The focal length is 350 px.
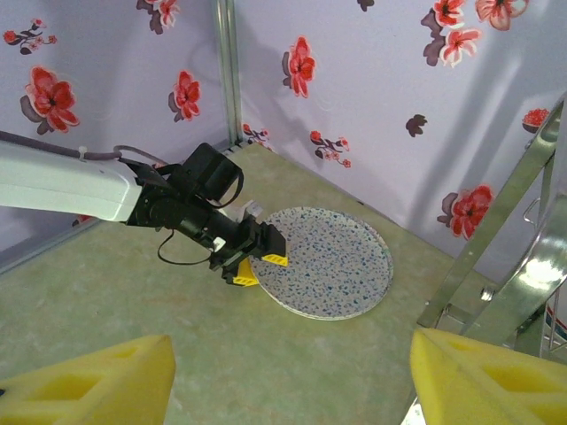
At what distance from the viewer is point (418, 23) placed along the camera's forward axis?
1.636 ft

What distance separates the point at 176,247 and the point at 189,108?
1.154ft

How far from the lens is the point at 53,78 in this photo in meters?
0.585

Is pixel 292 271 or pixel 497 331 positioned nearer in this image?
pixel 497 331

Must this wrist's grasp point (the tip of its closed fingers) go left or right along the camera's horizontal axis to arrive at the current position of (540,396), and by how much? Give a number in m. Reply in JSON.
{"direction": "right", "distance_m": 0.042}

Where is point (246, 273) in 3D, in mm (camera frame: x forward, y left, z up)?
(569, 65, -99)

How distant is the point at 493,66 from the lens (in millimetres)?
460

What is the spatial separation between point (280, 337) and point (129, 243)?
0.347m

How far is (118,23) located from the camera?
24.20 inches

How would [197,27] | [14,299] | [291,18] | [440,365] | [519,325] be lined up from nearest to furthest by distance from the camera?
[440,365] → [519,325] → [14,299] → [291,18] → [197,27]

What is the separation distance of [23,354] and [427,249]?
699 mm

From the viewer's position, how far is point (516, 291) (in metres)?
0.178

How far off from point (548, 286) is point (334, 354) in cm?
39.9

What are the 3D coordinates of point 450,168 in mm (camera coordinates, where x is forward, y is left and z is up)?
(575, -275, 75)

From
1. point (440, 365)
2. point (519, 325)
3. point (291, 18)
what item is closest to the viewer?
point (440, 365)

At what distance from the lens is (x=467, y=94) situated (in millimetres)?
500

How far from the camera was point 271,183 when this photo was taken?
797mm

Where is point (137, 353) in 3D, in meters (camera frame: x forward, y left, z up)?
(0.077, 0.034, -0.032)

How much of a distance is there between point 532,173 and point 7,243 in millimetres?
855

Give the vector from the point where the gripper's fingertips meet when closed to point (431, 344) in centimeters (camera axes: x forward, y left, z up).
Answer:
(-1.2, -3.3, 0.5)

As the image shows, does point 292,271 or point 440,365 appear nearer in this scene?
point 440,365

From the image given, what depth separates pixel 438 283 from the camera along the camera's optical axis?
2.018ft

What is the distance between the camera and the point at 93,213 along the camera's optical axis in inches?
14.63

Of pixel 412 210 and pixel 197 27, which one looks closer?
pixel 412 210

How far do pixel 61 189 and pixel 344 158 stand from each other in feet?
1.743

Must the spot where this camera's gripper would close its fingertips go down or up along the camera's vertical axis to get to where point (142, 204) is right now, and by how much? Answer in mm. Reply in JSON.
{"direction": "up", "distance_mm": 46}

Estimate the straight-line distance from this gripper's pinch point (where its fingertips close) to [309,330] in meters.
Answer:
0.478
